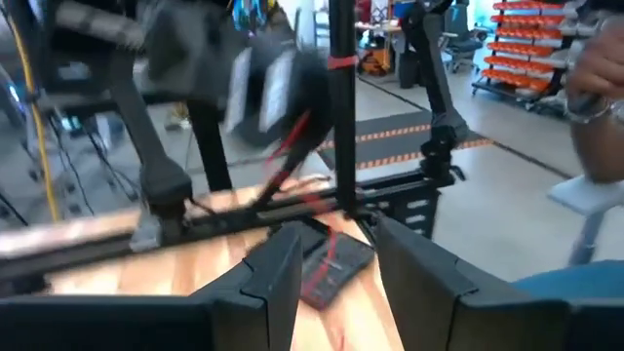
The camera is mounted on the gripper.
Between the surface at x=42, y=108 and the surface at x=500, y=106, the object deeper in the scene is the surface at x=500, y=106.
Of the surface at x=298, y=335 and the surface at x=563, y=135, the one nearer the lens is the surface at x=298, y=335.
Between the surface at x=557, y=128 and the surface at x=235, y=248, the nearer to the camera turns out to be the surface at x=235, y=248.
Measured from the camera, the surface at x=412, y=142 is 2.80 m away.
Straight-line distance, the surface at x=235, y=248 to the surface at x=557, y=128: 3.34 m.
